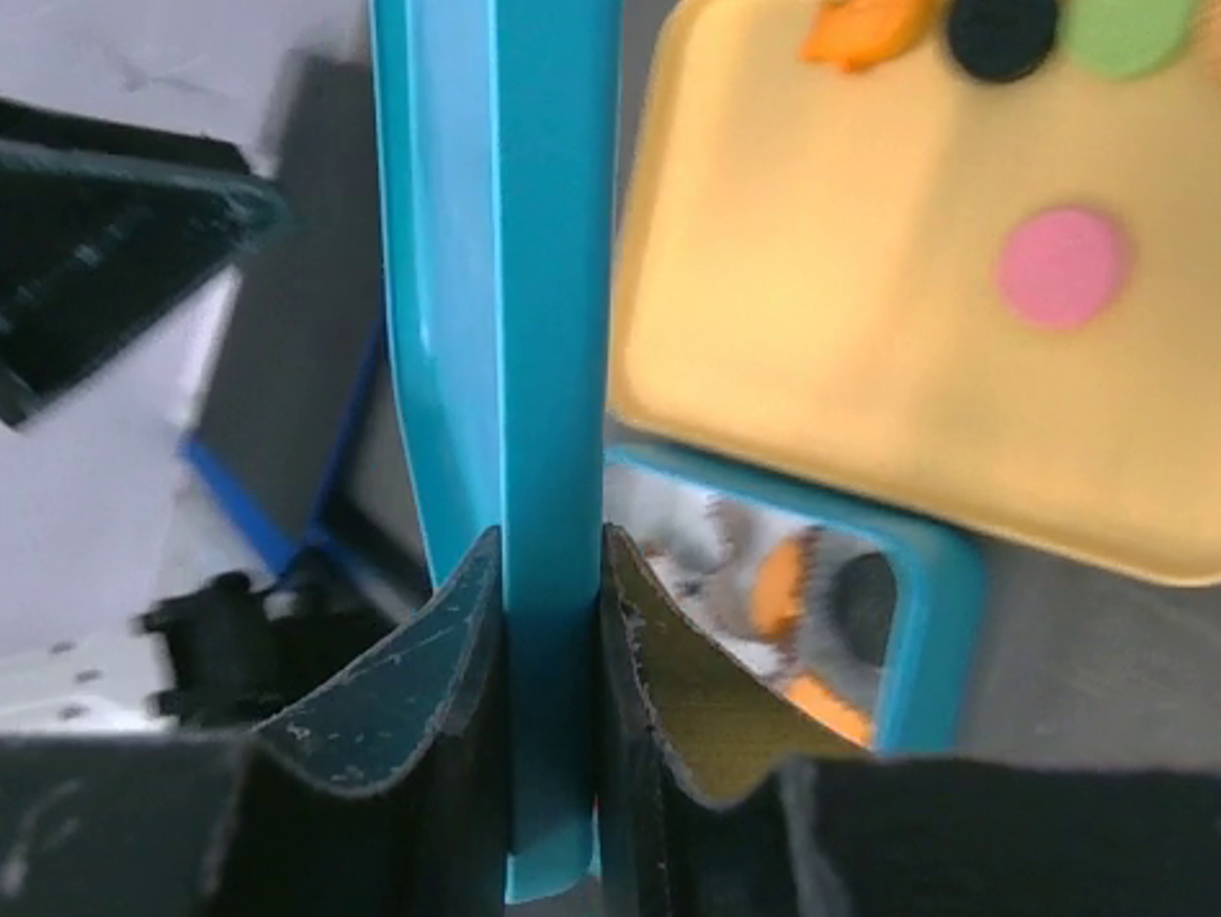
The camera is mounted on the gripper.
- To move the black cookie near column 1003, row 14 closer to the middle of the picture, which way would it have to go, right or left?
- left
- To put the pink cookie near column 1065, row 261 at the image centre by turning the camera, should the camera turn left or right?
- right
